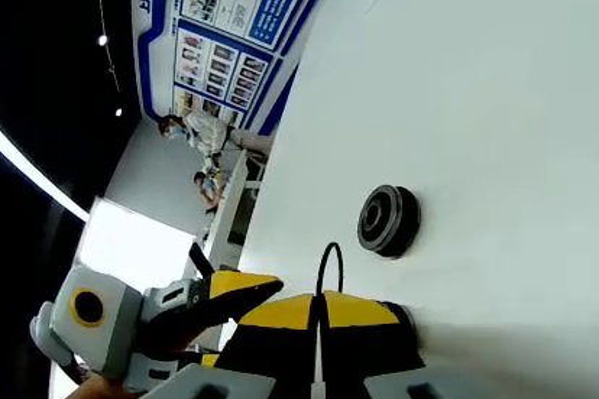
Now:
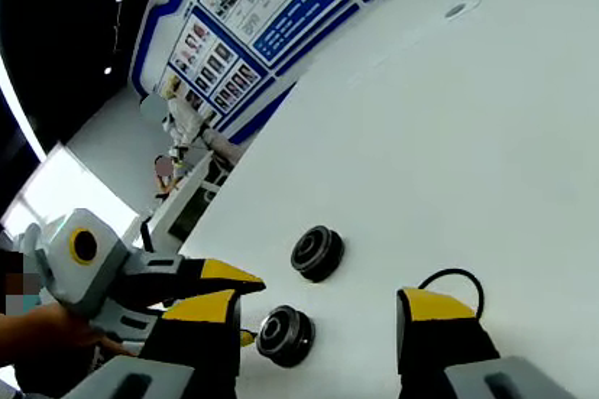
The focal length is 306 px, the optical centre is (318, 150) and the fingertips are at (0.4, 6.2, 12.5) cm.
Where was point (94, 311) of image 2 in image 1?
[124, 372]
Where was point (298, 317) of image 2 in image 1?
[389, 308]
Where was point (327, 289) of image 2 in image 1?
[414, 263]
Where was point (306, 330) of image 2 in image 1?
[404, 326]
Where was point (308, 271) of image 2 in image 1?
[385, 246]
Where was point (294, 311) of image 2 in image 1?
[381, 302]
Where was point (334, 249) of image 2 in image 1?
[409, 209]
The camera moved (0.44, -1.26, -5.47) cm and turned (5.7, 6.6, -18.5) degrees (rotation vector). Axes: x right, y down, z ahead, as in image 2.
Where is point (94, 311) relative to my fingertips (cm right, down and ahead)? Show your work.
In image 1: (124, 372)
Lens distortion: too large to triangulate
Estimated depth ≈ 15.4 cm
Right of the camera ≈ -16.2 cm
Down from the camera ≈ 11.7 cm
From the fingertips = (right, down, depth) − fingertips = (-16.2, 11.7, 15.4) − (0.4, 6.2, 12.5) = (-16.6, 5.5, 2.9) cm
If I closed now, would that point be between the fingertips? no
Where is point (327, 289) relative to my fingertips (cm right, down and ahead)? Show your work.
In image 1: (414, 263)
Lens distortion: too large to triangulate
Estimated depth ≈ 20.4 cm
Right of the camera ≈ 0.7 cm
Down from the camera ≈ 10.1 cm
From the fingertips = (right, down, depth) − fingertips = (0.7, 10.1, 20.4) − (0.4, 6.2, 12.5) = (0.3, 3.9, 7.9) cm
If I closed now, would that point be between the fingertips? no
